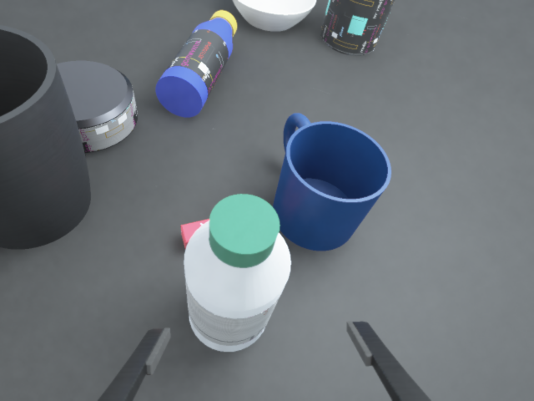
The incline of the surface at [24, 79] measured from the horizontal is 88 deg.
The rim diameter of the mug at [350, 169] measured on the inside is 0.068 metres.
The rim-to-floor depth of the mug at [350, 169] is 0.062 metres.
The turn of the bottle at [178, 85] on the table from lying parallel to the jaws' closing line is 75 deg.
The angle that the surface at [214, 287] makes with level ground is 58 deg.
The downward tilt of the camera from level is 53 deg.
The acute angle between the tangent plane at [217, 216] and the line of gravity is 90 deg.
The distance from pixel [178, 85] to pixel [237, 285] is 0.216 metres.
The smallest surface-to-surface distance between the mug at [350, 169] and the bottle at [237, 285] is 0.043 metres.
